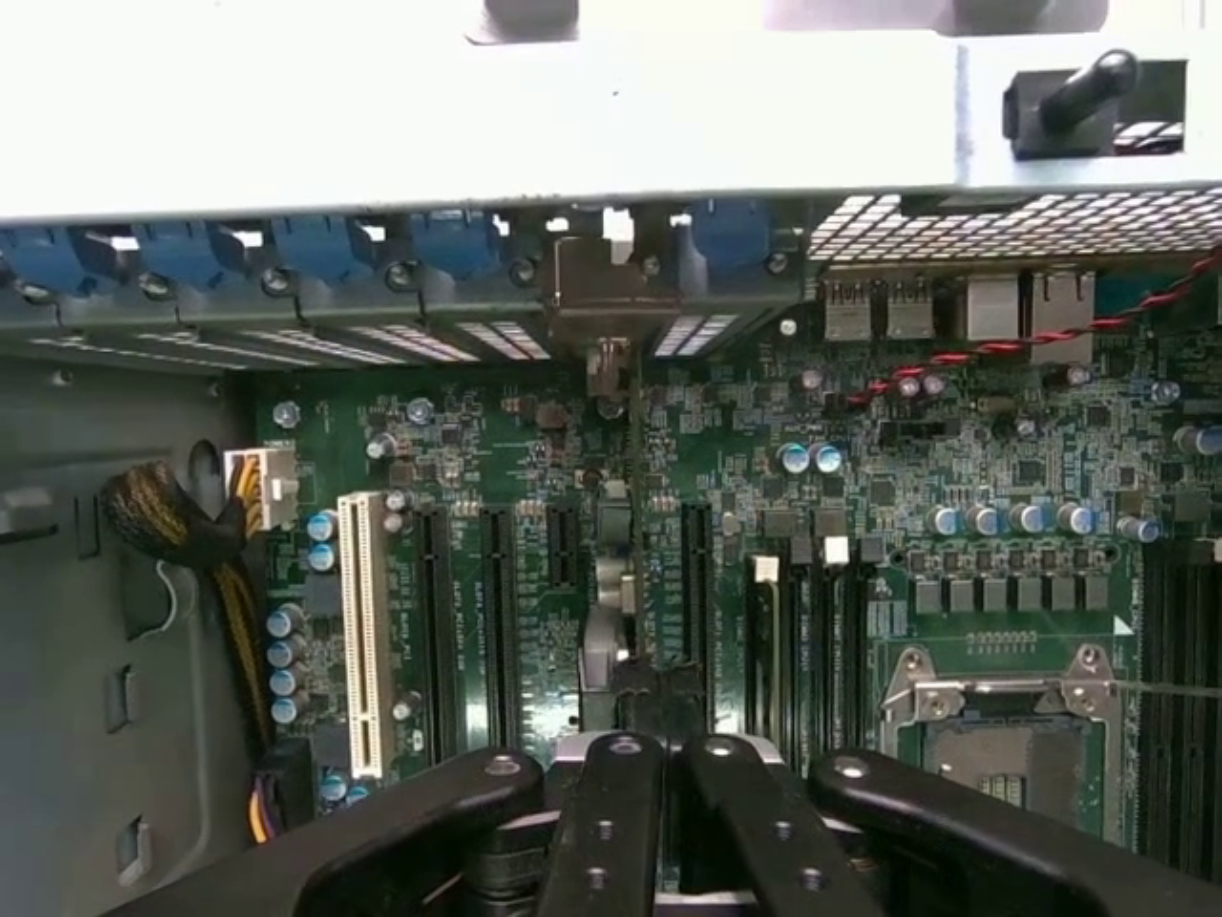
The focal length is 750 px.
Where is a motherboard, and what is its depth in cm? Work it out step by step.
Pixel: (902, 572)
Endpoints: (269, 536), (1147, 575)
Size in the image = sqrt((1147 - 269)^2 + (575 - 536)^2) = 879 px
Physical size ≈ 27.5 cm
Distance from the camera = focal length * physical size / size in the image = 750 * 27.5 / 879 = 23.5 cm
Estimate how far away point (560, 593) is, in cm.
23.5
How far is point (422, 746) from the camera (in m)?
0.24
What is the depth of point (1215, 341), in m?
0.23
